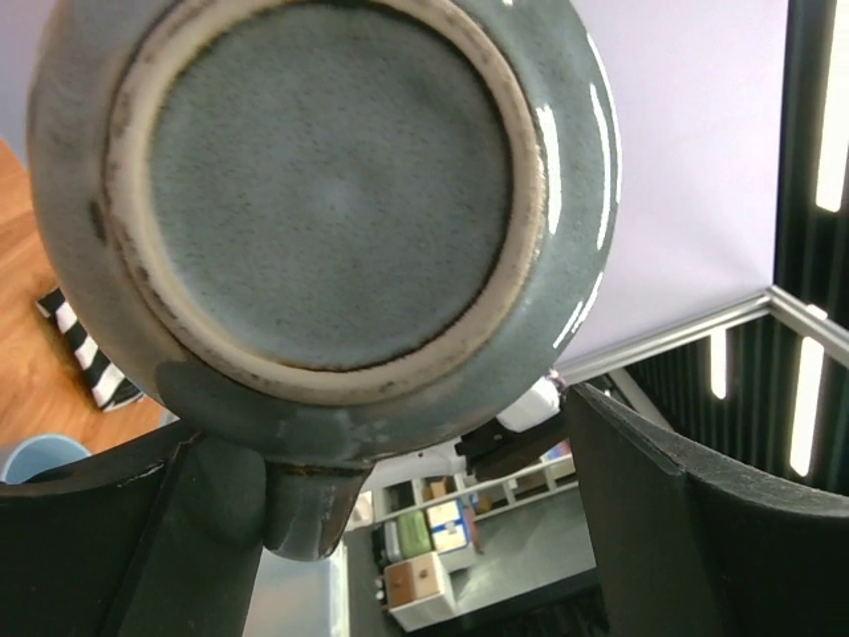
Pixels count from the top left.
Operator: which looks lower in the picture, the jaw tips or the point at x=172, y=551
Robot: The point at x=172, y=551
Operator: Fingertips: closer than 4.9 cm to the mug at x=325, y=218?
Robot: Nope
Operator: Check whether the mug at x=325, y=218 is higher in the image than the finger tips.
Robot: Yep
